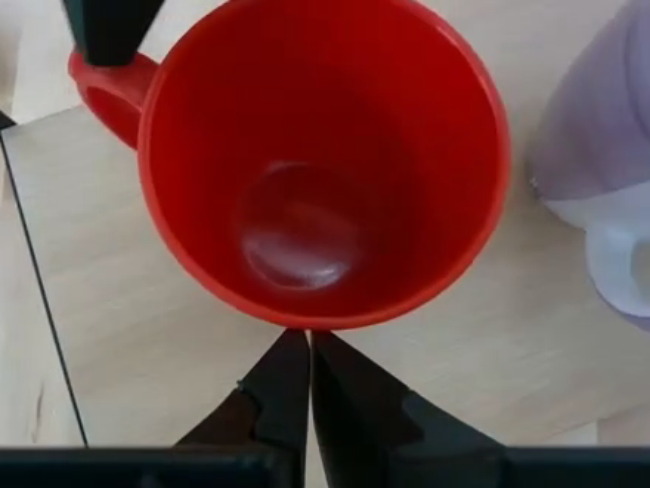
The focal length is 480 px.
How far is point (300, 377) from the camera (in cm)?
7.9
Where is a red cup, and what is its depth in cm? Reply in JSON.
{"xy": [310, 122], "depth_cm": 13.0}
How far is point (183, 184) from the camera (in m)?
0.114
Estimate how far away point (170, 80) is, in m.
0.100
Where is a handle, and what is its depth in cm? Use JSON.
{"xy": [114, 87], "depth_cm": 11.9}
